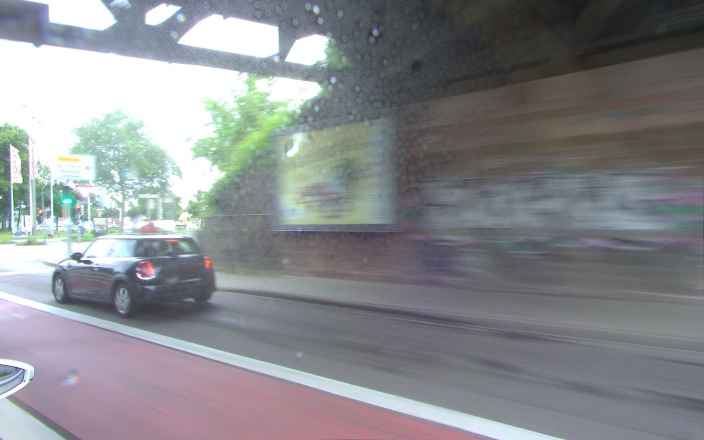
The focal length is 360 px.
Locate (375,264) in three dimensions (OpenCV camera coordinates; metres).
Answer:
(0.58, 0.90, 9.02)

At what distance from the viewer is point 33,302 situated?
25.0 ft

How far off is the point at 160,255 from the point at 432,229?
18.3ft

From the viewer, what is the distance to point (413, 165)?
8.52 meters

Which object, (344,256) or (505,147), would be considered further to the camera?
(344,256)

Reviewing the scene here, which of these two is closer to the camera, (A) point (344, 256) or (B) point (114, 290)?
(B) point (114, 290)

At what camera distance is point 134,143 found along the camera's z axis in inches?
1439

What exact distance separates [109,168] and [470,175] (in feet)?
129

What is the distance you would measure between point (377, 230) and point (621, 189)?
4821mm

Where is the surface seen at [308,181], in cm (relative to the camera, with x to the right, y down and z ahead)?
(-120, -119, 986)

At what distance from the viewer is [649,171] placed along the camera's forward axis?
20.5 ft

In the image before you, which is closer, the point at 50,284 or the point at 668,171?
the point at 668,171

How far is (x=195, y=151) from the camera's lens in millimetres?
25273

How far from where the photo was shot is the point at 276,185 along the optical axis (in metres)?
10.4

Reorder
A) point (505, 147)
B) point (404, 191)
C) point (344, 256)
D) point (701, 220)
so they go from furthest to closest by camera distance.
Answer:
1. point (344, 256)
2. point (404, 191)
3. point (505, 147)
4. point (701, 220)

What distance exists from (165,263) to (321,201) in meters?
4.38

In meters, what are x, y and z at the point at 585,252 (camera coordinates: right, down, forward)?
(4.34, 0.46, 6.70)

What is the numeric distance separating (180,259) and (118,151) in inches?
1509

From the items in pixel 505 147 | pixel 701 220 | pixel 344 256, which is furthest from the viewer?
pixel 344 256

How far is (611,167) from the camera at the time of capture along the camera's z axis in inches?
258

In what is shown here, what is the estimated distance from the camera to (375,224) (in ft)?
28.6

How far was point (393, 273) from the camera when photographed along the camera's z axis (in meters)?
8.75

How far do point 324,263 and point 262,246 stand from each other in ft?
7.90
